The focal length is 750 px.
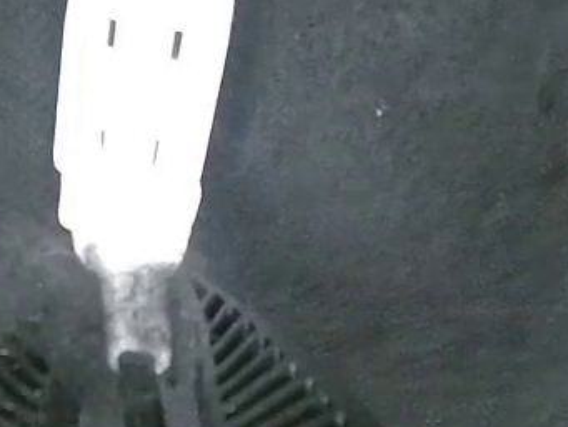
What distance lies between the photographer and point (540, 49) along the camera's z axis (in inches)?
6.38

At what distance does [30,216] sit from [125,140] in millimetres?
47

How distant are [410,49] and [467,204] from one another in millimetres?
40

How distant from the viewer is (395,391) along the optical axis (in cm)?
20.2

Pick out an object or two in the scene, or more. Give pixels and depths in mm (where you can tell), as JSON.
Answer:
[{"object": "small grey plug", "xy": [135, 309]}, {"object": "white outlet block", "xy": [145, 59], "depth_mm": 133}]

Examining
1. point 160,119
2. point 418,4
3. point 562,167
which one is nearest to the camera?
point 160,119

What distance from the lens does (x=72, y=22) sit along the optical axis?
13.7 centimetres

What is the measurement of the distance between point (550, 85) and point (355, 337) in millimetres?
73

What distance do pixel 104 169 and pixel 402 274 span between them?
8.2 centimetres

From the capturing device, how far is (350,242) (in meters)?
0.180

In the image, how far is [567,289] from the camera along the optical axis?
0.630 feet

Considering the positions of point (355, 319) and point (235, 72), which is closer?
point (235, 72)

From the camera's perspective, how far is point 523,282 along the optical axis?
0.623ft

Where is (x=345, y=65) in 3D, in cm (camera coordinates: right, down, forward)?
(1.3, -3.1, 15.9)

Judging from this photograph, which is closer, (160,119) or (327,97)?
(160,119)

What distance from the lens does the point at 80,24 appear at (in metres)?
0.135

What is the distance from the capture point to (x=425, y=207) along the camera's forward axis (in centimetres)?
17.7

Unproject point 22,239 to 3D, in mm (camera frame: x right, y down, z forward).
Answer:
(-61, 6, 171)
